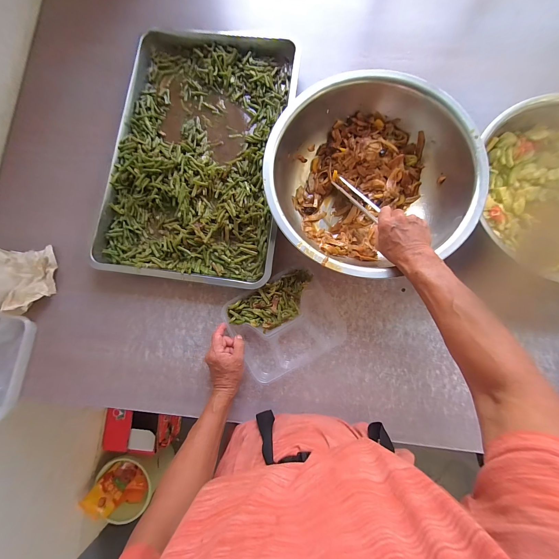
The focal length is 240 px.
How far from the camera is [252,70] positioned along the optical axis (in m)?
0.562

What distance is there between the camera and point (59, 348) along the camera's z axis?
1.856 feet

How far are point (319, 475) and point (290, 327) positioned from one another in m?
0.286

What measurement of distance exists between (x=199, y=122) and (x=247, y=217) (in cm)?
26.6

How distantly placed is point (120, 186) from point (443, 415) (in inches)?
32.52

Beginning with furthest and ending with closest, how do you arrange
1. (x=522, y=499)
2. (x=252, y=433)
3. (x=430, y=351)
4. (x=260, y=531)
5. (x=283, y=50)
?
1. (x=283, y=50)
2. (x=430, y=351)
3. (x=252, y=433)
4. (x=260, y=531)
5. (x=522, y=499)

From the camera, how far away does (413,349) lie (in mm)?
506

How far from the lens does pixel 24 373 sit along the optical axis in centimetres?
52.5

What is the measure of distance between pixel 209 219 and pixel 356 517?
1.702ft

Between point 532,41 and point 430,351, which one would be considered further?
point 532,41

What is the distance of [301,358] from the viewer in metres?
0.514

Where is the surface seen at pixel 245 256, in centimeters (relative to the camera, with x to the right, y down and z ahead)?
(-7.4, -5.1, 53.4)

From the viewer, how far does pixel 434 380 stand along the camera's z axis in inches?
19.36

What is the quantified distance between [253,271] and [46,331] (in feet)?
1.609

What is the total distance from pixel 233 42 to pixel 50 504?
1576 mm

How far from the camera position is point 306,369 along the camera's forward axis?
0.510 m

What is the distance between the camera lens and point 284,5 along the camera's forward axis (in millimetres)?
840

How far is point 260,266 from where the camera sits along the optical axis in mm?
531

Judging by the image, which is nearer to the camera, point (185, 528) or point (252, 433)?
point (185, 528)

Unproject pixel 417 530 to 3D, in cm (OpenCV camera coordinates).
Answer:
(11.0, 20.0, 19.1)

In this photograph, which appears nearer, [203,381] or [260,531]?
[260,531]

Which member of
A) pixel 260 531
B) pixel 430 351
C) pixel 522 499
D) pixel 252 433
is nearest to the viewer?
pixel 522 499

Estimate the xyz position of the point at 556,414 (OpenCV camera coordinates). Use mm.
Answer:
(249, 122, 216)
